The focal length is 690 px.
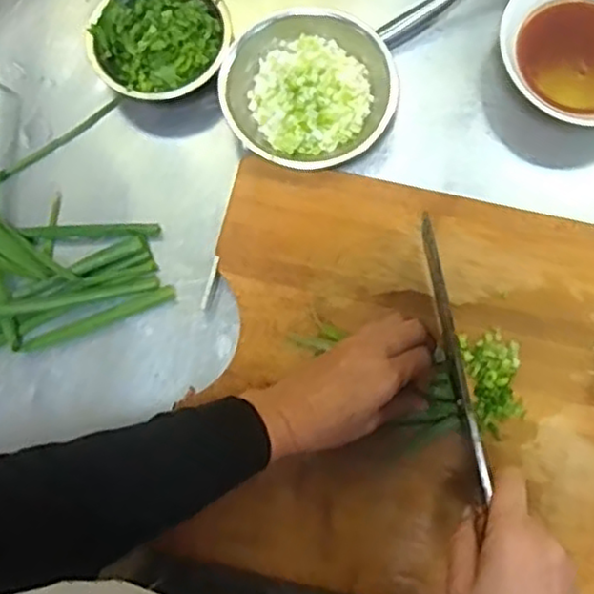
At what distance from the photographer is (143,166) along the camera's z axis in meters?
0.629

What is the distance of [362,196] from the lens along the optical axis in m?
0.582

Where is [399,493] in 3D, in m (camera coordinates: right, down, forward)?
(0.082, 0.149, 0.542)

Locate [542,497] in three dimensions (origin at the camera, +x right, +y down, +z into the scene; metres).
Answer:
(0.192, 0.154, 0.535)

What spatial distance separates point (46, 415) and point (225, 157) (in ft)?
0.846

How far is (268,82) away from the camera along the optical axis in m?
0.607

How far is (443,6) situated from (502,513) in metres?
0.439

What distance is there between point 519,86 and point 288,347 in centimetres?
31.8

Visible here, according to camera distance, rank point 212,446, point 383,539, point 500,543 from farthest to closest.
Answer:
1. point 383,539
2. point 212,446
3. point 500,543

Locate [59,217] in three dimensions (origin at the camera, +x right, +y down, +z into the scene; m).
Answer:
(-0.204, -0.072, 0.624)

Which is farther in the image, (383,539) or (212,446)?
(383,539)

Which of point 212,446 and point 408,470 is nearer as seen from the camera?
point 212,446

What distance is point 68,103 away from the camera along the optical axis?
2.104 feet

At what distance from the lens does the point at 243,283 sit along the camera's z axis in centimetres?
57.8

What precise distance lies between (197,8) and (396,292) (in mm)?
314

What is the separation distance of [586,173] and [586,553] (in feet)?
1.040

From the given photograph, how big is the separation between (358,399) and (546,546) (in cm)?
15.1

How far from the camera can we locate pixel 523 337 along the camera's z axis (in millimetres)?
556

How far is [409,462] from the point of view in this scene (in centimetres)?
54.5

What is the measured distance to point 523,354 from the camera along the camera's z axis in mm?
554

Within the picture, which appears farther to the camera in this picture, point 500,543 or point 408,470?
point 408,470

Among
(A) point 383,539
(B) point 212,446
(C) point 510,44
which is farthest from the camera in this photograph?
(C) point 510,44

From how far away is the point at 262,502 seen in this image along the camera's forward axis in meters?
0.541
